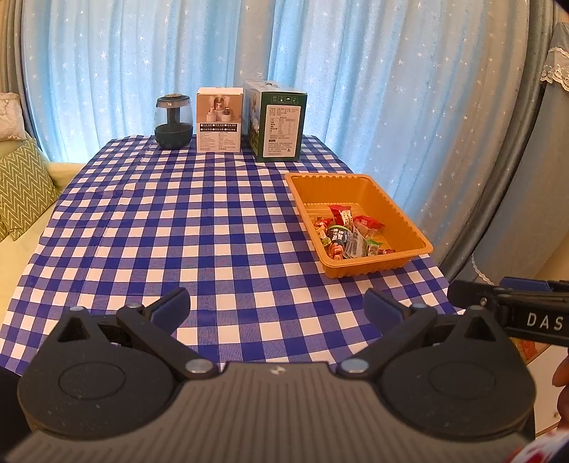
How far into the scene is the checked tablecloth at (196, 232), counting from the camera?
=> The distance between the lens and the checked tablecloth at (196, 232) is 48.2 cm.
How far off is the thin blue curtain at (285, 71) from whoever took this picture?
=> In camera coordinates, the thin blue curtain at (285, 71) has a depth of 91.0 cm.
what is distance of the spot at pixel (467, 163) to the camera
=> In this image, the depth of the spot at pixel (467, 163) is roughly 102.2 cm.
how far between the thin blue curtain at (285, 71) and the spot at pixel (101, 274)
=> The straight-line distance between the thin blue curtain at (285, 71) and the spot at pixel (101, 274) is 92.5 cm.
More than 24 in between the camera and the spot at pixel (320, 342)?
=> No
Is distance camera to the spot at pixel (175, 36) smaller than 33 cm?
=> No
